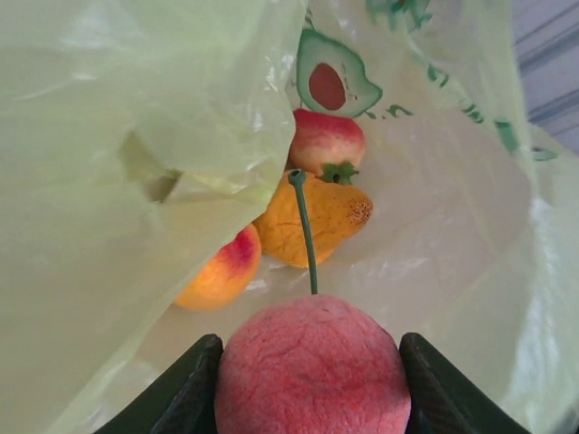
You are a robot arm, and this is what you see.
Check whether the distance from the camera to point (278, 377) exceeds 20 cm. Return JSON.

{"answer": false}

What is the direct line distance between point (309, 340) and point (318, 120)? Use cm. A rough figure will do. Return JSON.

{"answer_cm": 23}

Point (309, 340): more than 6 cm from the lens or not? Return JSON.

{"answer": true}

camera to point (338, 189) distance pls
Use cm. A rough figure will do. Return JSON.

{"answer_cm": 28}

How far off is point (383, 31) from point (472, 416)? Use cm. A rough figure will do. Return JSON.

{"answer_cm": 14}

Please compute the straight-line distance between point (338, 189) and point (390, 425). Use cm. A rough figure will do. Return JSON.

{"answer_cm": 21}

